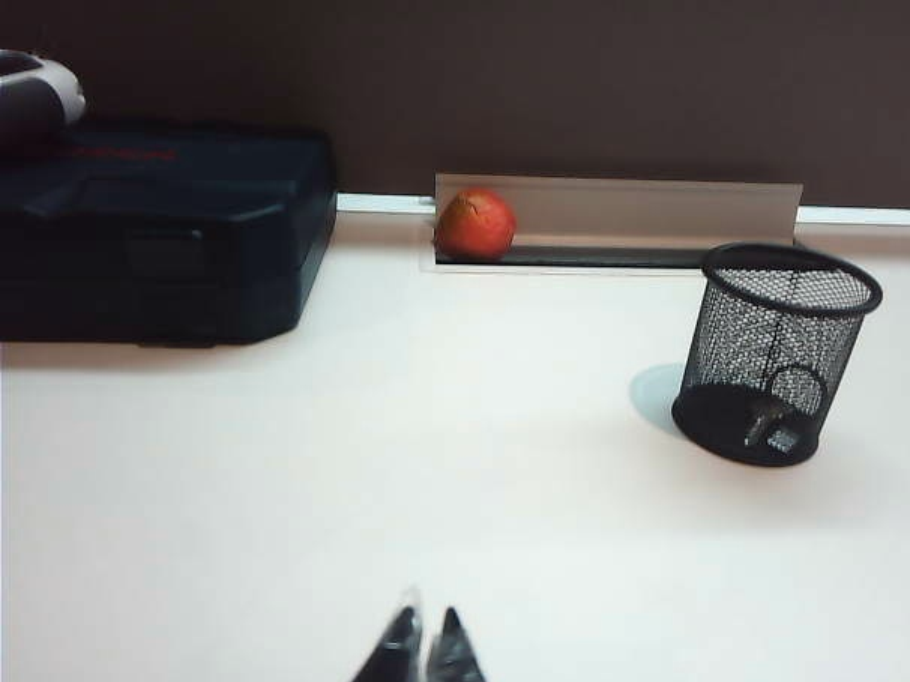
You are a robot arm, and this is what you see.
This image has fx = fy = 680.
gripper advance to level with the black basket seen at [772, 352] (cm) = 24
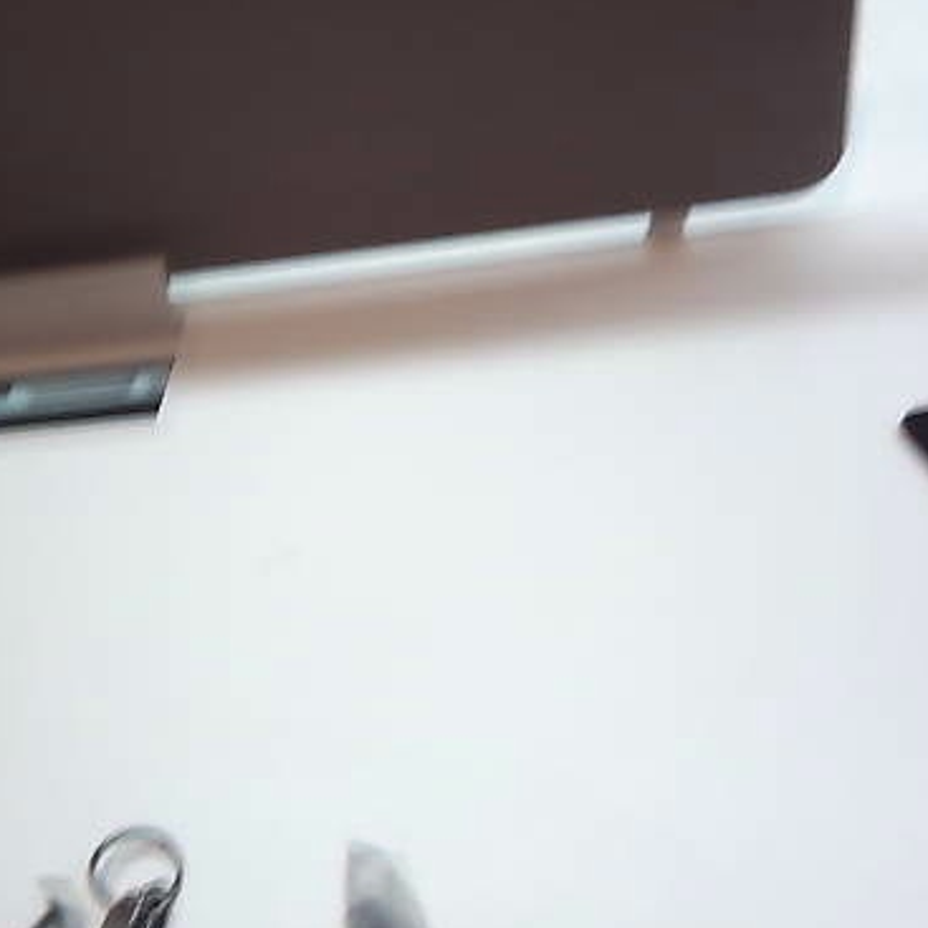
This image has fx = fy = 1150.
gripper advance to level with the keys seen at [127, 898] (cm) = 22
